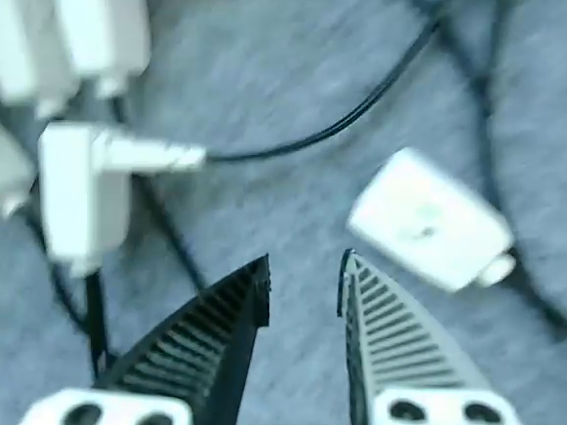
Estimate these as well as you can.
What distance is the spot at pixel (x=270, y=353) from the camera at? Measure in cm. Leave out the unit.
20.4
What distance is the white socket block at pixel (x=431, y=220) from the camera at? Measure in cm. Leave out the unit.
15.5
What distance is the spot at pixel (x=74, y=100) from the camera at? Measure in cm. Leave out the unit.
20.2
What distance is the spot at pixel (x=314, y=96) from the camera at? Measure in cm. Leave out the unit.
17.4
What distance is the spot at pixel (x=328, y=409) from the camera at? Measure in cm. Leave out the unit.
20.2
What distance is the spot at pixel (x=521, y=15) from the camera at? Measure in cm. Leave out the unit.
15.1
